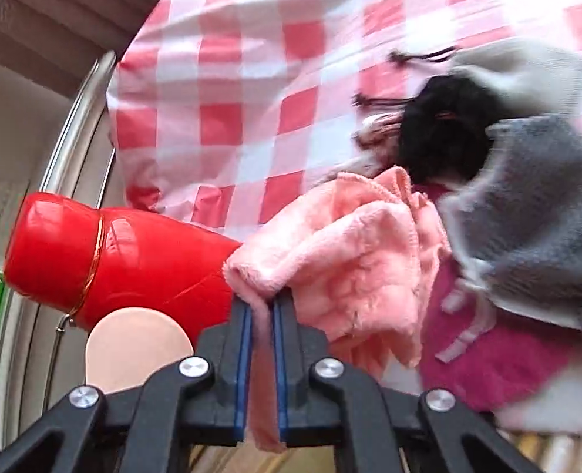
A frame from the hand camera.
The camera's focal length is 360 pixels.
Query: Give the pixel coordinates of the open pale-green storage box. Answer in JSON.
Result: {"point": null}
Query: Point to a checked cover, then give the depth in centimetres. Answer in JSON.
Result: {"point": [295, 13], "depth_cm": 39.4}
